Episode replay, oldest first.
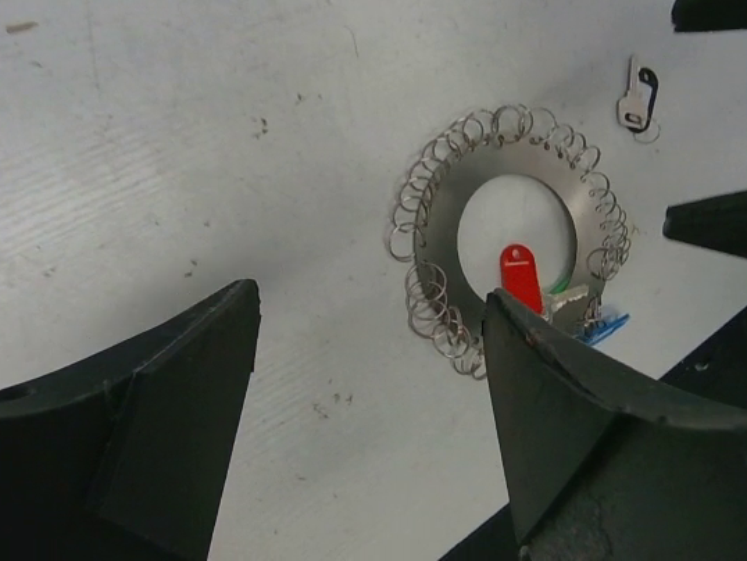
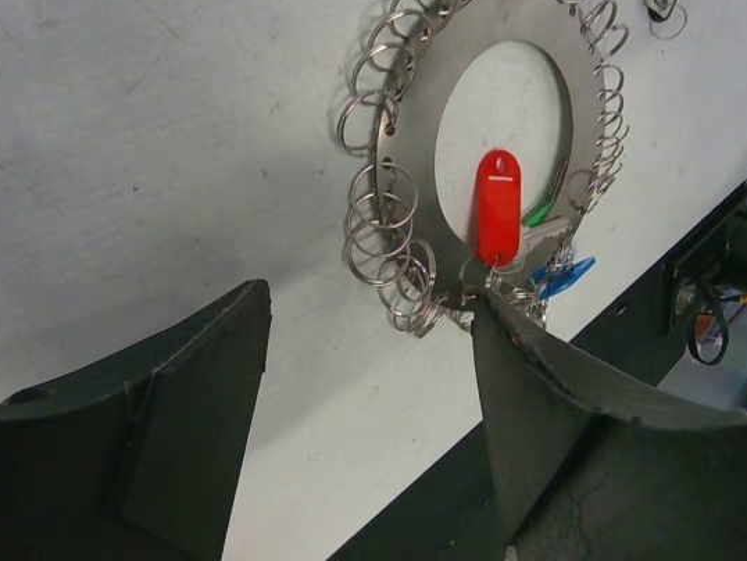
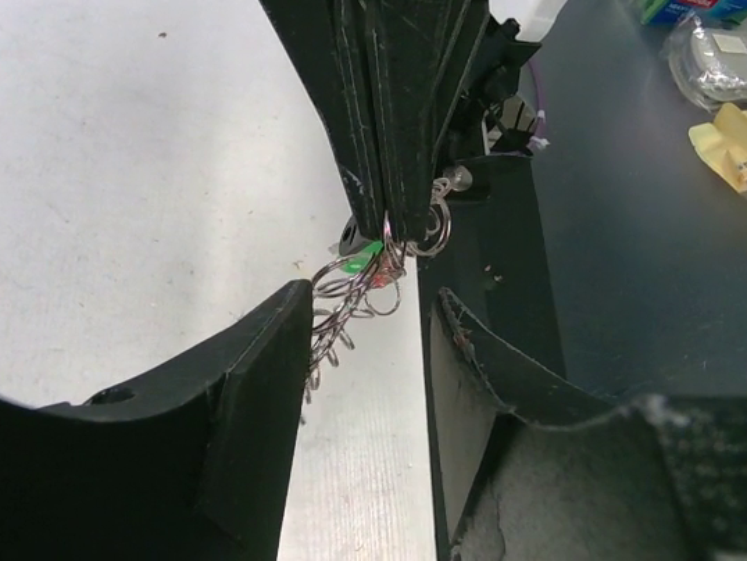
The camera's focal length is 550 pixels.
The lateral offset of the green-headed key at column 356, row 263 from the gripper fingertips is 0.5 cm to the left.
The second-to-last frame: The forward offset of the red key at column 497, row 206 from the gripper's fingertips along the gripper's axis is 7.1 cm.
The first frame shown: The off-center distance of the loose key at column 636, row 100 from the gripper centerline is 17.6 cm to the right.
